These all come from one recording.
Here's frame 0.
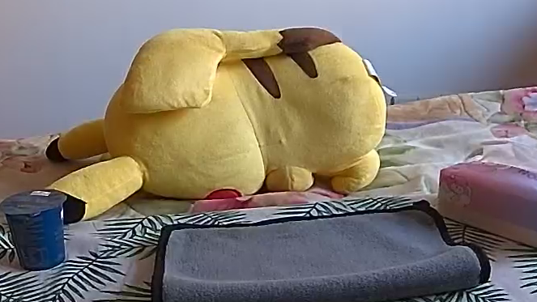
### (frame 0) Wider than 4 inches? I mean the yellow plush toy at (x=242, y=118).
yep

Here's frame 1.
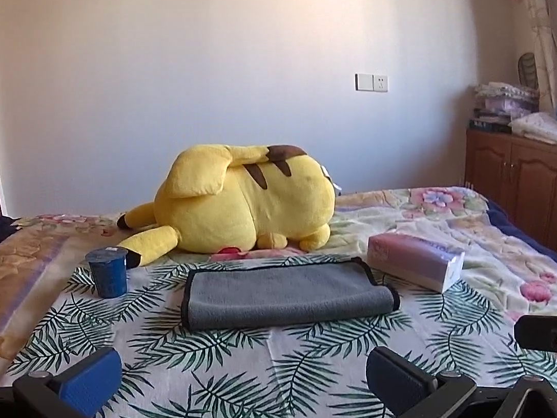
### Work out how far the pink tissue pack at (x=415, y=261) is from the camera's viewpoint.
roughly 21.8 inches

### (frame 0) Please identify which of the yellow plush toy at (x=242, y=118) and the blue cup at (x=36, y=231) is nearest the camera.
the blue cup

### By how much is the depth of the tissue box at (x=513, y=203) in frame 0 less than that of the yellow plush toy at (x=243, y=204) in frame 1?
7.5 inches

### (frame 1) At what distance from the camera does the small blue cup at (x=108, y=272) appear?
roughly 21.0 inches

